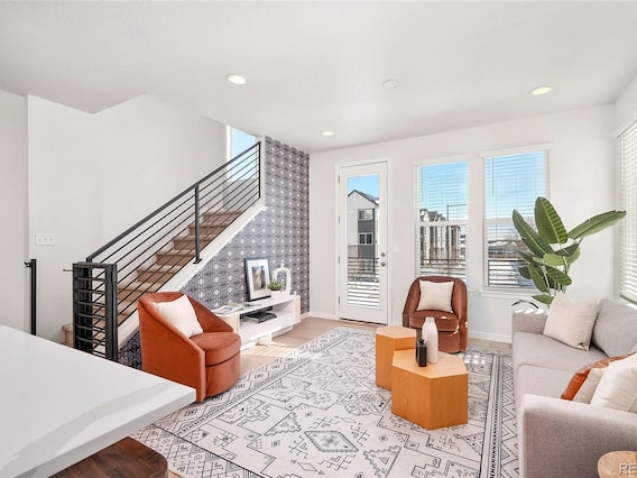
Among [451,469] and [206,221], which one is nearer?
[451,469]

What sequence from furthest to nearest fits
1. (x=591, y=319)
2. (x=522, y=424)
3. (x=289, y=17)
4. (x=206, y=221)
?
(x=206, y=221)
(x=591, y=319)
(x=289, y=17)
(x=522, y=424)

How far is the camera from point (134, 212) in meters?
4.52

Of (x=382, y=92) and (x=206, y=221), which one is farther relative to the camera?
(x=206, y=221)

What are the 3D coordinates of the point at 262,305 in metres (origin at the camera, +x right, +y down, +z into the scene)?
(-0.64, 0.78, 3.99)

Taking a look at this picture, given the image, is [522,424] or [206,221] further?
[206,221]

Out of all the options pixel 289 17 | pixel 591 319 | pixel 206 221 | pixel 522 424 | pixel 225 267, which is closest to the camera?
pixel 522 424

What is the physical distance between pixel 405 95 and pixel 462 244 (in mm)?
2058

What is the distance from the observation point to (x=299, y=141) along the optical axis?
191 inches

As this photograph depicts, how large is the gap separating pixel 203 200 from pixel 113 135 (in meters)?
1.57

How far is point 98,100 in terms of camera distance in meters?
3.38

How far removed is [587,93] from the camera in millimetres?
3142

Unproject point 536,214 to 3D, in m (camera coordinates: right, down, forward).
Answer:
(2.00, -0.22, 3.02)

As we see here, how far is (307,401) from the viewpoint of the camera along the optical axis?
2.58 metres

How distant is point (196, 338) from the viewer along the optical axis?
2.87 metres

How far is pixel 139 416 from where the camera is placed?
2.27ft

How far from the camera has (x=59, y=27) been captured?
226cm

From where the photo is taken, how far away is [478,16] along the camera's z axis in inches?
80.9

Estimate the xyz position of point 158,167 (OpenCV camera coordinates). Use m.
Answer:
(-2.23, -1.00, 4.85)

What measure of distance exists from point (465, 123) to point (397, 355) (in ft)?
9.70

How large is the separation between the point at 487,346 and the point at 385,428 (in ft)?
7.28

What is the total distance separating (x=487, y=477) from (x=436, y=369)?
634 millimetres

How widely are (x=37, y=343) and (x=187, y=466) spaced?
1193 millimetres
